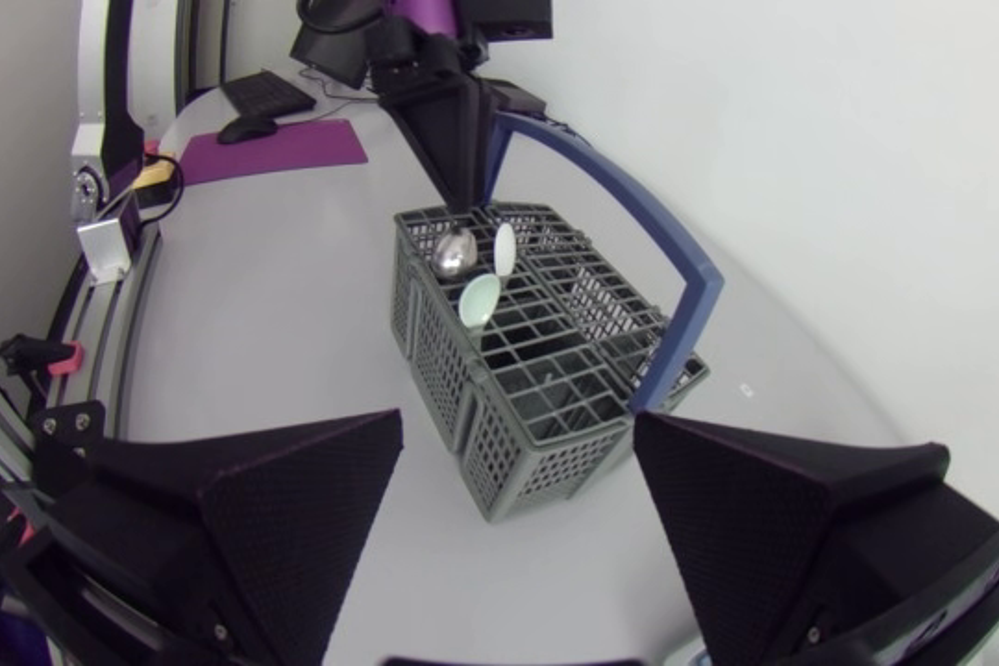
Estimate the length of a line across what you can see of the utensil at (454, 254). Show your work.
True span: about 3.2 cm
Edges: (454, 228), (454, 276)
Apparent span = 276 - 228 = 48 px
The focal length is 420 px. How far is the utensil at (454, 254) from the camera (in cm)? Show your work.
Depth = focal length * true span / apparent span = 420 * 3.2 / 48 = 28.0 cm
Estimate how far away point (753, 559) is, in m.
0.052
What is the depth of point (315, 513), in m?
0.061
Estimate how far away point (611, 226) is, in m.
0.666
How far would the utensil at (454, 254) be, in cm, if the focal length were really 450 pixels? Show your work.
Depth = focal length * true span / apparent span = 450 * 3.2 / 48 = 30.0 cm
